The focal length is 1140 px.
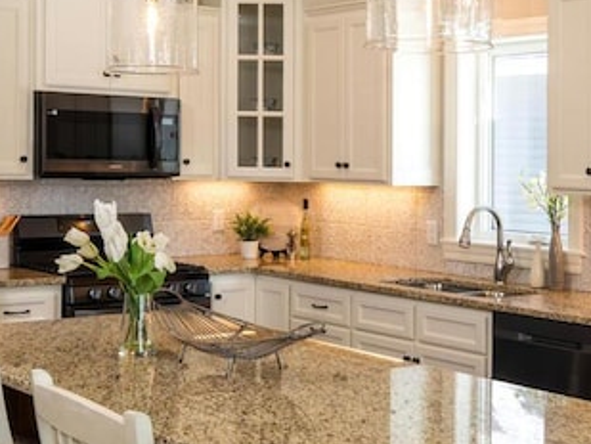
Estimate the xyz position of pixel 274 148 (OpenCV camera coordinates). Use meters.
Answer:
(-0.11, -0.39, 5.99)

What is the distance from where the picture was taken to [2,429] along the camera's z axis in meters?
2.46

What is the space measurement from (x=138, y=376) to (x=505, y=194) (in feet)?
9.34

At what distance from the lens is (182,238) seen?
621 centimetres

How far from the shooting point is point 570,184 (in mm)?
4545

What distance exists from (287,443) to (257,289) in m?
3.53

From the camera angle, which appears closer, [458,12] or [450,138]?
[458,12]

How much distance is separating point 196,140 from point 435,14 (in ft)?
11.6

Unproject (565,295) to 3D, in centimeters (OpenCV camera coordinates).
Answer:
(112, 31, 471)

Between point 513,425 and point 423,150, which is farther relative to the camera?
point 423,150

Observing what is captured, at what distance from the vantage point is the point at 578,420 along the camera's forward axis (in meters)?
2.49

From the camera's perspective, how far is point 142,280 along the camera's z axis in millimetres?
3160

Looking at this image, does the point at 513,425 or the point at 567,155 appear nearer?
the point at 513,425

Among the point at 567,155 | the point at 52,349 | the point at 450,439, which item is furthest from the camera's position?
the point at 567,155

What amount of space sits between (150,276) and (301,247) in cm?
313

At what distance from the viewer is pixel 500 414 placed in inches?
100

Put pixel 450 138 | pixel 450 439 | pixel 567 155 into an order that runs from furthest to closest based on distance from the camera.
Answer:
pixel 450 138
pixel 567 155
pixel 450 439

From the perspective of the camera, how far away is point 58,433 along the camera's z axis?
2.17 meters

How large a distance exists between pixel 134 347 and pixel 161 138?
8.45ft

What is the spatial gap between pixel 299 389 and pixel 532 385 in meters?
1.77

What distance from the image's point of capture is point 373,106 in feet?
18.1

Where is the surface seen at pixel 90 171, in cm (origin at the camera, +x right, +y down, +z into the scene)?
(-97, -24, 547)

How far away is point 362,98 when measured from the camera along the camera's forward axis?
18.3 ft
